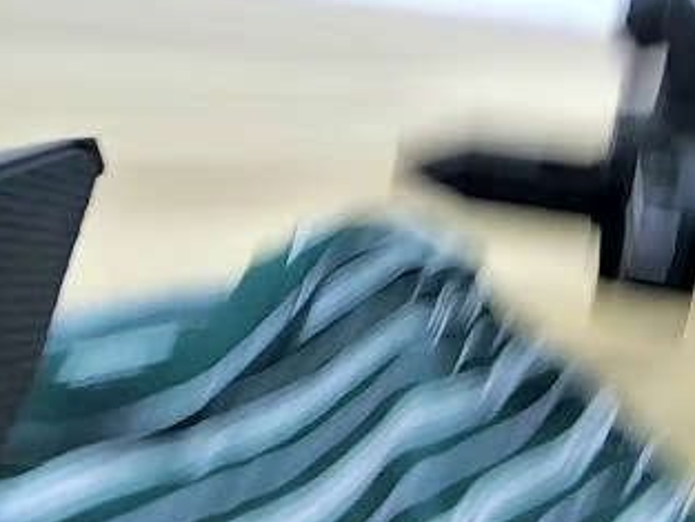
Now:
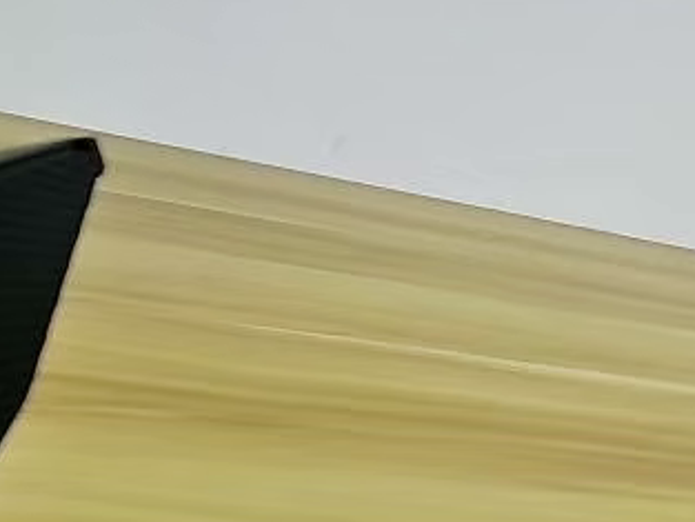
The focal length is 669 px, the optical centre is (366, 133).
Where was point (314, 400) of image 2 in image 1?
hidden
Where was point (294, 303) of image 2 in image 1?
[4, 77]
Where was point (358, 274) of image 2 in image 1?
[95, 48]
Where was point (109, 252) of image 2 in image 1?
out of view
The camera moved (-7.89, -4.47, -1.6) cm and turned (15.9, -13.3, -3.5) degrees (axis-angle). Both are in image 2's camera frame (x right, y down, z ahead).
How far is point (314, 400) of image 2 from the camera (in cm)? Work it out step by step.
In image 1: hidden, so can't triangulate
Estimated depth ≈ 39.5 cm
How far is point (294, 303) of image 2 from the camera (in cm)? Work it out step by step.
In image 1: (4, 77)
Lens distortion: small
Without the rotation = (4, 77) rotated by (-15.9, 13.3, 3.5) degrees = (181, 246)
Disparity in x = 181 - 294 = -113 px
Pixels from centre = 181 - 366 = -185 px
Depth = (focal length · move right - pixels from centre · move ahead) / disparity = (669 · (-7.89) - (-185) · (-1.6)) / (-113) = (-5278.41 - 296) / (-113) = -5574.41 / (-113) = 49.3 cm
